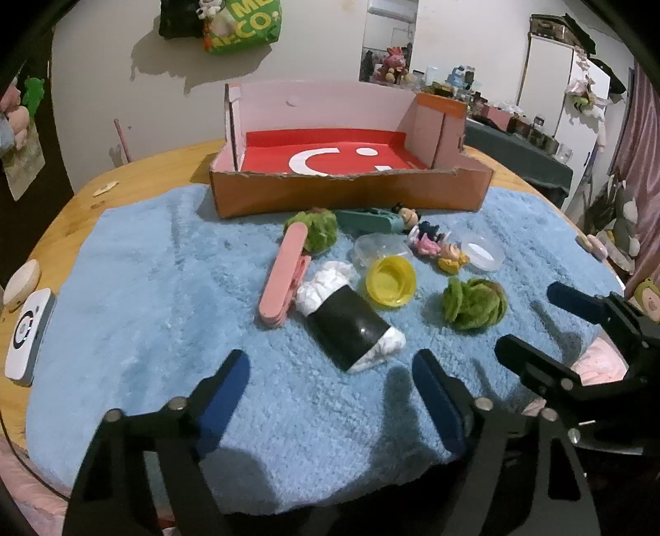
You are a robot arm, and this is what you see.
**What is the distance between the blue towel seen at [144, 289] and the yellow cap seen at [390, 280], measured point to point? Use a full sentence.**
Measured in 3D, the distance from the blue towel seen at [144, 289] to the yellow cap seen at [390, 280] is 0.168 m.

**What is the distance between the camera and the orange cardboard box seen at [347, 194]? Use a full sentence.**
The distance between the lens and the orange cardboard box seen at [347, 194] is 0.198 m.

**Tell me if the blue towel seen at [144, 289] is nearer to the camera than 0.07 m. Yes or no?**
no

**How far back from the lens is the teal clip seen at [363, 219]? Use a full sentence.**
The teal clip seen at [363, 219] sits 0.181 m from the camera.

**Am I right that the pink clip seen at [285, 272] is closer to the camera than the spot at [286, 126], or not? Yes or no?**
yes

**depth check: the yellow cap seen at [390, 280] beyond the spot at [342, 483]? Yes or no?**
yes

